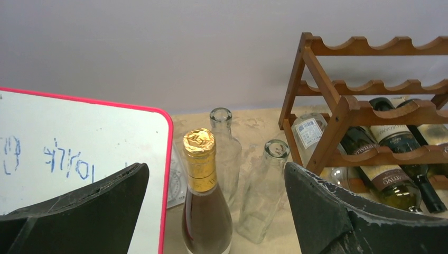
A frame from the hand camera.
Q: Pushing the whiteboard at (72, 138) rightward: does that bring it nearer the image centre?
A: yes
Q: Is the whiteboard at (72, 138) most distant from the left or right edge of the photo?
A: right
Q: Turning the camera which way, left or right, would succeed in moving the reddish-brown wine rack at (353, 113) toward the centre of the frame?
A: right
